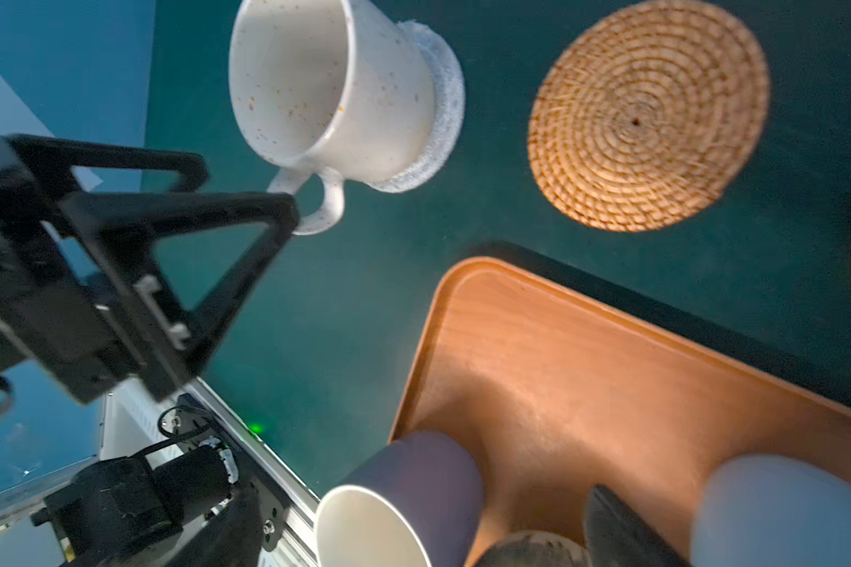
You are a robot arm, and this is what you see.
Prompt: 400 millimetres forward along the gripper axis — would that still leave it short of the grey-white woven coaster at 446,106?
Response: No

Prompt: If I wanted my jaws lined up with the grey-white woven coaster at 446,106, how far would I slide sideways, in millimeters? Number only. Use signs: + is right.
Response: +23

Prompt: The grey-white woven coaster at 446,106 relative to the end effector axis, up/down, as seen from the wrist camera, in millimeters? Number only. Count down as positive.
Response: -85

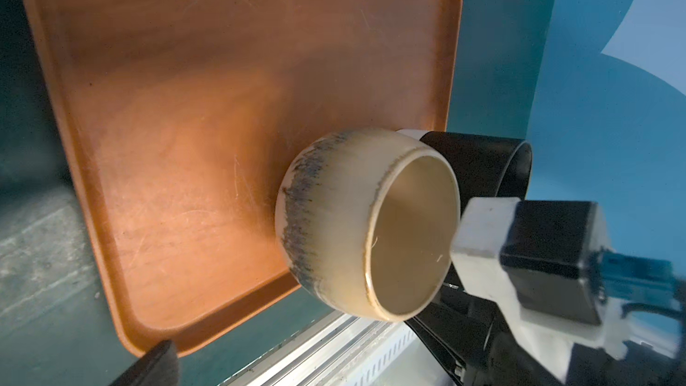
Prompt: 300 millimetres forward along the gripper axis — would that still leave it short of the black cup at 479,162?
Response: No

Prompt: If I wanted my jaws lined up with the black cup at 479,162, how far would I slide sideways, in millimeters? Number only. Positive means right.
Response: +105

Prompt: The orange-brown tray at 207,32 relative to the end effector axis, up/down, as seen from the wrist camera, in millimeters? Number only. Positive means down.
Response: -76

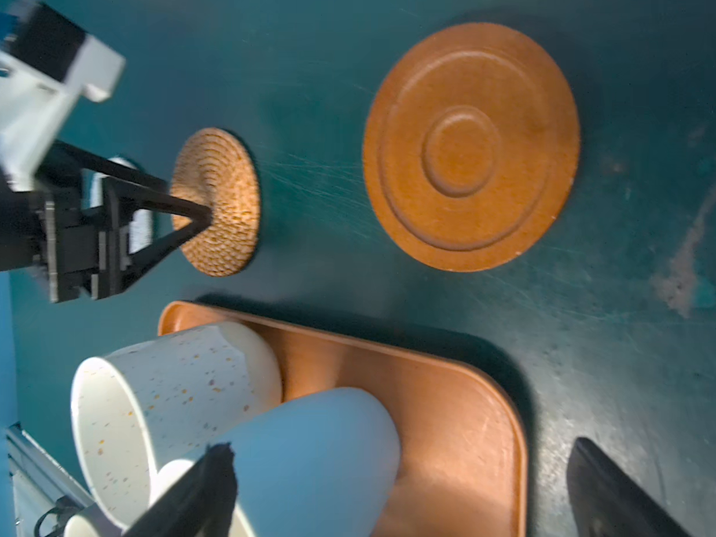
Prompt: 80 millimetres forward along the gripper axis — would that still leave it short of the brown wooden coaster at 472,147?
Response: Yes

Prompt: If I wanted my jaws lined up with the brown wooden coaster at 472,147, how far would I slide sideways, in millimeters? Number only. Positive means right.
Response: +40

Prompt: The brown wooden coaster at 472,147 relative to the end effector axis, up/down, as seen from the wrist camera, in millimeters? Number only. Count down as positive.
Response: -40

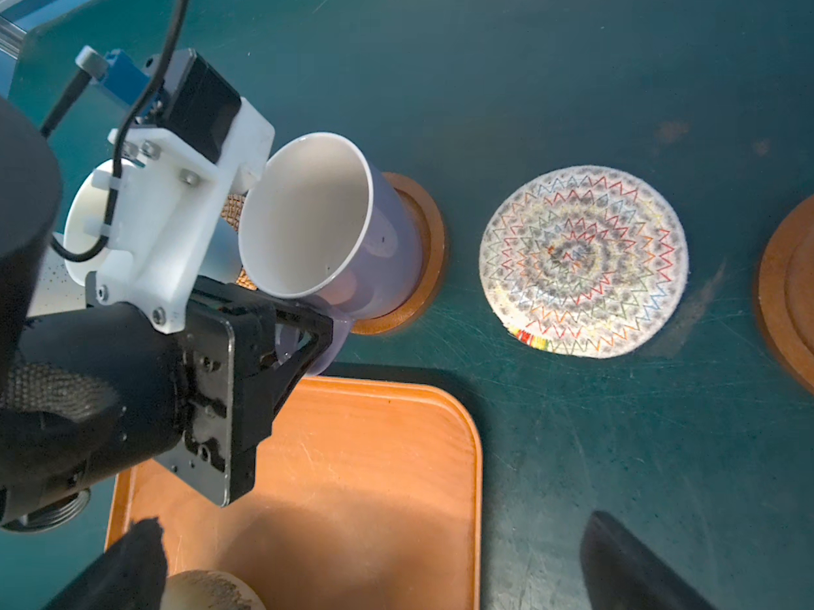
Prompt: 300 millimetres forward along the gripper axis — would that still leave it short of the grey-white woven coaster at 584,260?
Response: No

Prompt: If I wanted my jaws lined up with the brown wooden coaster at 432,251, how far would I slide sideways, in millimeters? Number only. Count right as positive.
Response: +48

